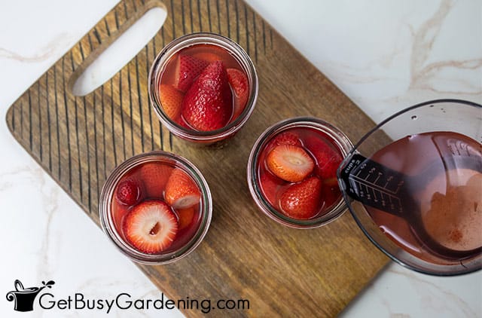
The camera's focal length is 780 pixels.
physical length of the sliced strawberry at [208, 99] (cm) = 4.7
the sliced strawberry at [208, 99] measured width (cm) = 3.1
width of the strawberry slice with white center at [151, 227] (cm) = 3.5
